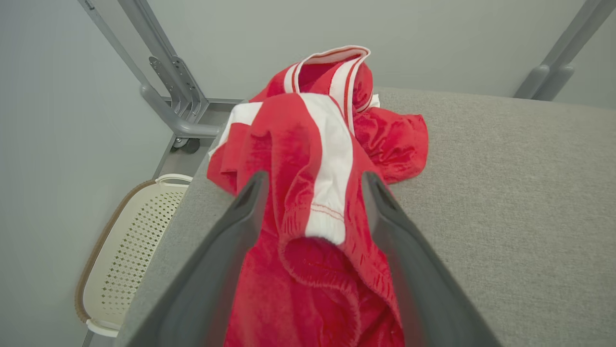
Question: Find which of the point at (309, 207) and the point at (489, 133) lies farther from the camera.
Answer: point at (489, 133)

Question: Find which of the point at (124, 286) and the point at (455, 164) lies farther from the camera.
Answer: point at (124, 286)

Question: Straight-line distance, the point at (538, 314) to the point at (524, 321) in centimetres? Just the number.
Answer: 1.3

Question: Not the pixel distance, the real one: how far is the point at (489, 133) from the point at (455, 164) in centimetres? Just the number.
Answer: 6.8

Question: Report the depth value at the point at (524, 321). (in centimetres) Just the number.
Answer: 16.4

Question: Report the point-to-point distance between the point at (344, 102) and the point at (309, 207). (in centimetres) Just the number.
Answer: 12.1

